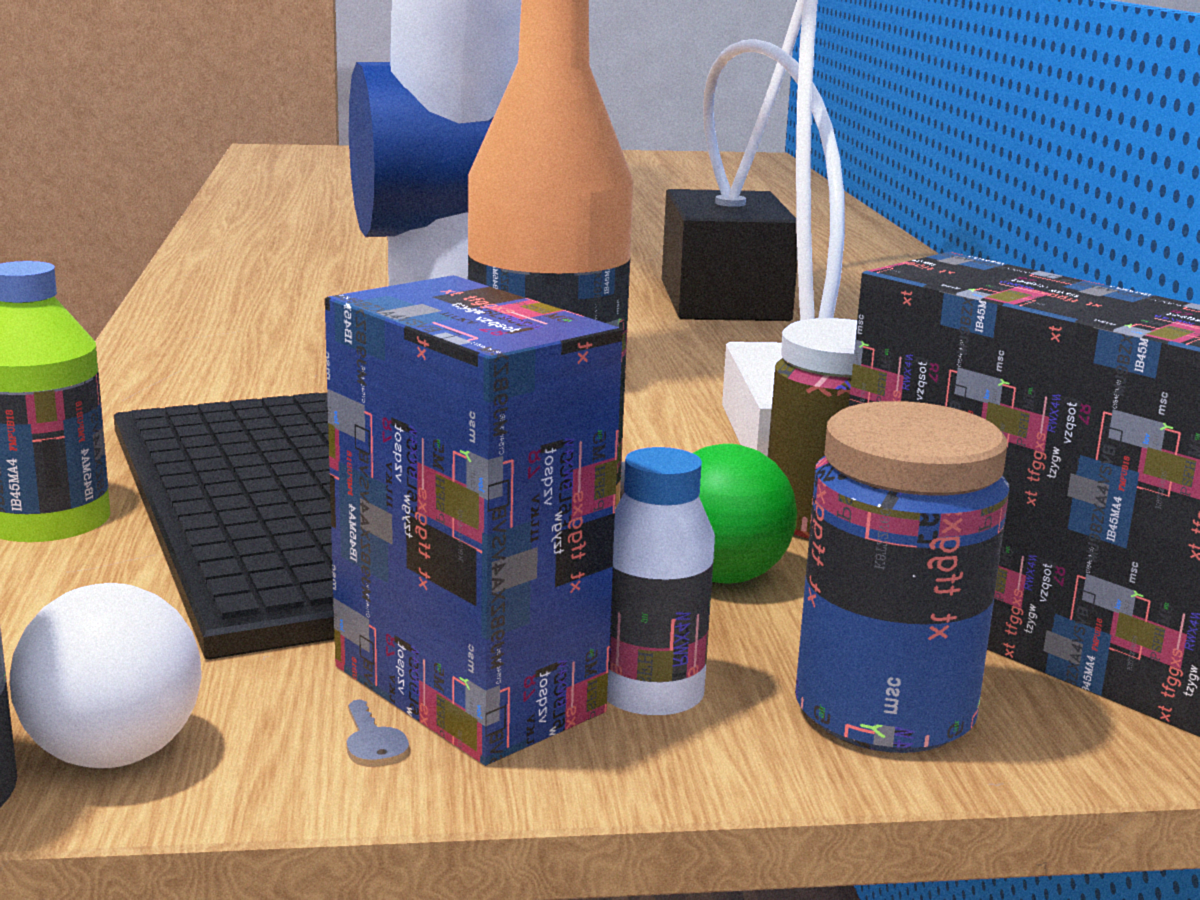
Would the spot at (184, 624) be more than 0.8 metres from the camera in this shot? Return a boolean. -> False
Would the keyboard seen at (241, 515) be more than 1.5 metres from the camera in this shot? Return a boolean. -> False
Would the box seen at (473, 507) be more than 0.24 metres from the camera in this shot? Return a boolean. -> True
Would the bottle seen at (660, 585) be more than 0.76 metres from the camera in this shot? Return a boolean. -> False
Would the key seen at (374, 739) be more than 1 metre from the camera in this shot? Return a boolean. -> False
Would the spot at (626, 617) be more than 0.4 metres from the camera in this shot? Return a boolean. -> True
